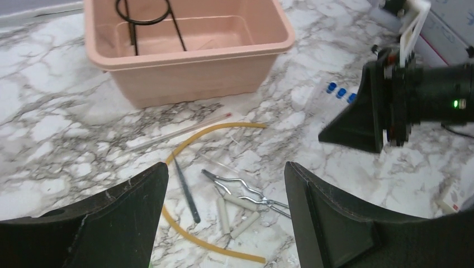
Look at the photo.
> If someone blew on the blue cap at <341, 92> from the side facing the middle of the photo, which way would it drift in the image, right or left?
Right
> Calling sorted(objects, key=lambda o: o.y) on pixel coordinates with y pointing down, which is first, the blue cap at <341, 92> or the curved tan rubber tube at <201, 243>?
The blue cap
> Trading the positions of the curved tan rubber tube at <201, 243> and the blue cap at <341, 92>, which of them, the curved tan rubber tube at <201, 243> or the blue cap at <341, 92>, moves to the left?
The blue cap
